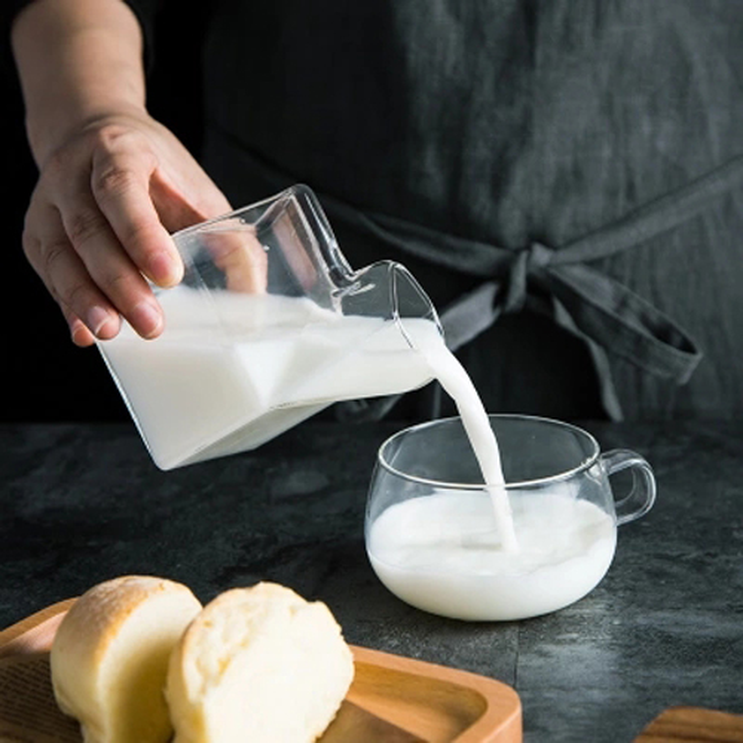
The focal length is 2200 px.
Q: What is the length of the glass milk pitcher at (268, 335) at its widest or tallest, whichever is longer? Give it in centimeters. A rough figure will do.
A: 12 centimeters
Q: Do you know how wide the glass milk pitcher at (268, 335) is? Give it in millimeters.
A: 88 millimeters
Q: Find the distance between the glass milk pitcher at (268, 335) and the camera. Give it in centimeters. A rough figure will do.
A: 87 centimeters
